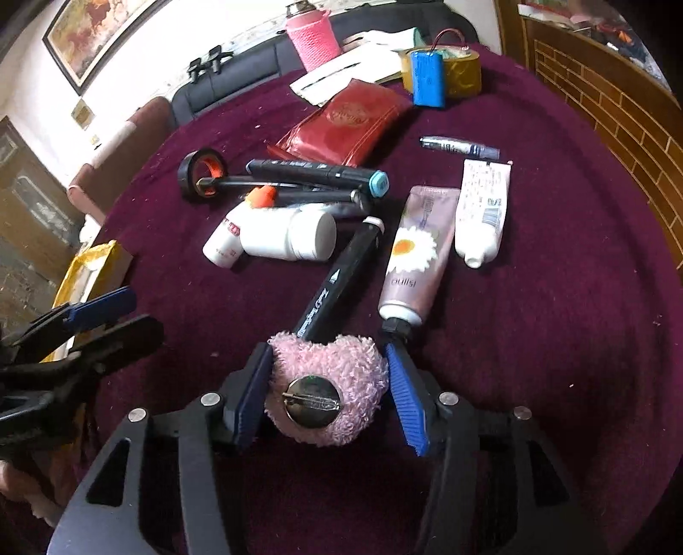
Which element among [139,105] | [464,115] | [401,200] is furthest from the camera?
[139,105]

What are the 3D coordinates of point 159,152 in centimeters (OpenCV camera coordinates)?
(-46.6, -35.4, 55.2)

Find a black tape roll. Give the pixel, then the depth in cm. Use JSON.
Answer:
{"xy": [202, 171], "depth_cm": 25.0}

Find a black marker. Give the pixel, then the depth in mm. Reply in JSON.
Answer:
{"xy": [342, 282], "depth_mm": 138}

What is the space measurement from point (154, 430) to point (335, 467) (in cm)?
8.2

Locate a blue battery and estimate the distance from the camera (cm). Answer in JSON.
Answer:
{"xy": [427, 80], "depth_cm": 19.9}

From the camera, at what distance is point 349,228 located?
171 millimetres

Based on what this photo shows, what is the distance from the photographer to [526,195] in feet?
0.442

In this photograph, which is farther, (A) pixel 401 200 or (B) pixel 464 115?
(B) pixel 464 115

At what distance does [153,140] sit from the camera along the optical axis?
1232 millimetres

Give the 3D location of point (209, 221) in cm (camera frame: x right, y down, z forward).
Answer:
(-12.0, -5.9, 24.2)

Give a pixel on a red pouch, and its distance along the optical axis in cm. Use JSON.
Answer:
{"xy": [345, 124], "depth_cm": 19.5}

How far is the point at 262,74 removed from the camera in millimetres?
1045

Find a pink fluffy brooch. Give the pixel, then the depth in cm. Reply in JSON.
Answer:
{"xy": [325, 392], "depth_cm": 10.0}

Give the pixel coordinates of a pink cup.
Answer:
(311, 36)

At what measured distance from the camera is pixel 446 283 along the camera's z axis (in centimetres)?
13.0

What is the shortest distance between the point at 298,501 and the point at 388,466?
4.9 cm

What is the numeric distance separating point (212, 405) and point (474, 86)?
0.362 m

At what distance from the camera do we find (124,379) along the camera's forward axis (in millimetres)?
178

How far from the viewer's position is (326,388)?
100 millimetres

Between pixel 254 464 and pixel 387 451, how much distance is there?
0.071 m

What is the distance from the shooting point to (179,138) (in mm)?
540

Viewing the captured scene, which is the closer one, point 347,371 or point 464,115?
point 347,371
